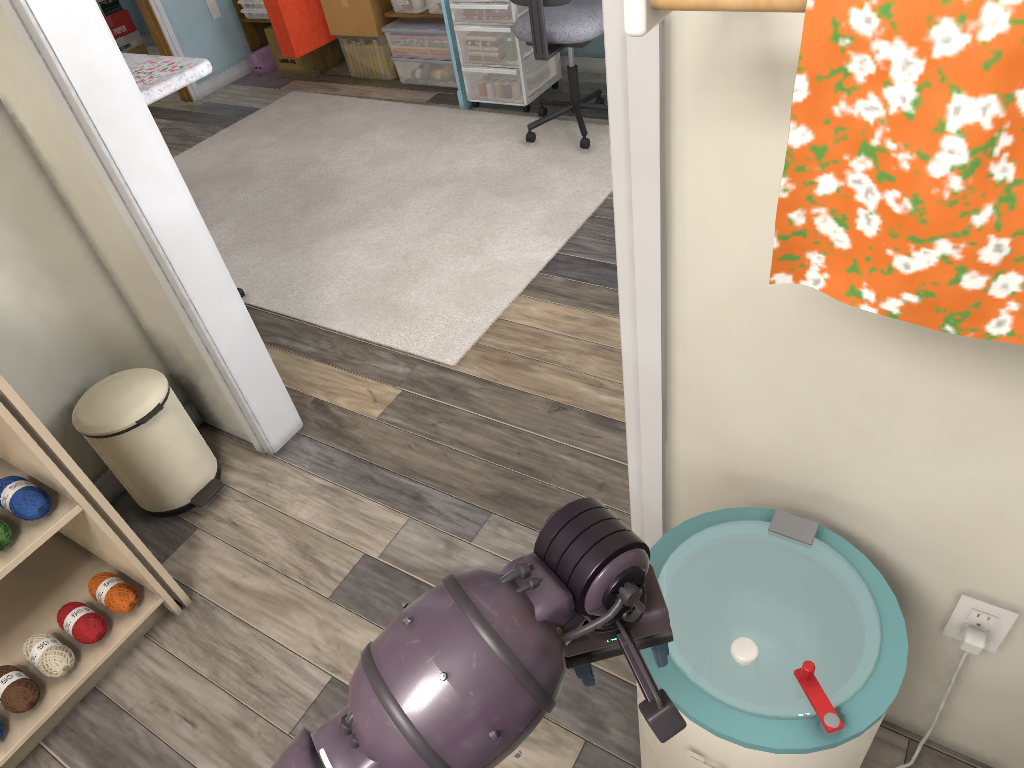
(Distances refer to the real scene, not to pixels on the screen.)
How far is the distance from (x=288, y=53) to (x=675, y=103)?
4.307 metres

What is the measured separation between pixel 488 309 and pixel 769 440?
1.608m

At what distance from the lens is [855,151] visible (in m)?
0.493

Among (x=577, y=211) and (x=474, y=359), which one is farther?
(x=577, y=211)

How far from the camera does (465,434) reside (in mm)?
2130

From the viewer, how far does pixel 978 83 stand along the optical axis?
425 millimetres

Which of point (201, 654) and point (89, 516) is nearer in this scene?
point (89, 516)

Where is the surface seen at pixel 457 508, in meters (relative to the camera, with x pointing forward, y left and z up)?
(1.929, 0.147, -0.336)

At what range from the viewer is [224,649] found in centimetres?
171.7

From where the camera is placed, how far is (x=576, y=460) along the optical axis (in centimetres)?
199.2

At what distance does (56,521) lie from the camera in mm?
1472

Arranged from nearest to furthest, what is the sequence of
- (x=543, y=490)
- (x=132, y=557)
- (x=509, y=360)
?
(x=132, y=557), (x=543, y=490), (x=509, y=360)

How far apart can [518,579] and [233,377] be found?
165.9 centimetres

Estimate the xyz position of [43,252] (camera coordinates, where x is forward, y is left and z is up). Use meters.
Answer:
(1.809, 1.186, 0.333)

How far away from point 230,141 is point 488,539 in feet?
10.929

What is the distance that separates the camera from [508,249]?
2845 millimetres

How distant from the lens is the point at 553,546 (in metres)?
0.529

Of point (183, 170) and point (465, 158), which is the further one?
point (183, 170)

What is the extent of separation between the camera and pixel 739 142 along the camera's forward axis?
0.800 m

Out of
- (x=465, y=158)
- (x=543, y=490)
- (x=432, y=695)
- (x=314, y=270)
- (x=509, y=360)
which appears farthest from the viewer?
(x=465, y=158)

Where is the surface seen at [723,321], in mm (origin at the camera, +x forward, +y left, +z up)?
(973, -288, 85)

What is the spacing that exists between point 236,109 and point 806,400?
454.0cm

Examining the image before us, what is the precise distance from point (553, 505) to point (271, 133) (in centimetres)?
324.5
